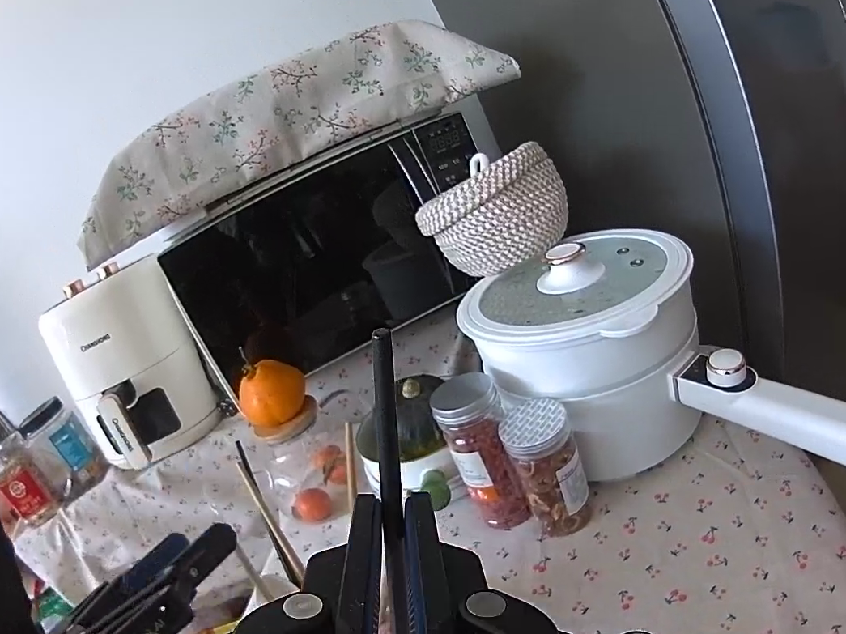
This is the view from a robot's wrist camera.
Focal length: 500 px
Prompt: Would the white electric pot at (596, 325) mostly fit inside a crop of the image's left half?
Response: no

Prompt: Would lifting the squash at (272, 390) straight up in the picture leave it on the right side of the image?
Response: no

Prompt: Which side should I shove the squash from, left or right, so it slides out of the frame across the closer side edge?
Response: right

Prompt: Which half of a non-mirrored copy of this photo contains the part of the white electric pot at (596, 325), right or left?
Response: right

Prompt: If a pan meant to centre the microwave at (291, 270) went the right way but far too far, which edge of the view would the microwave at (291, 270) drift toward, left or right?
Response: right

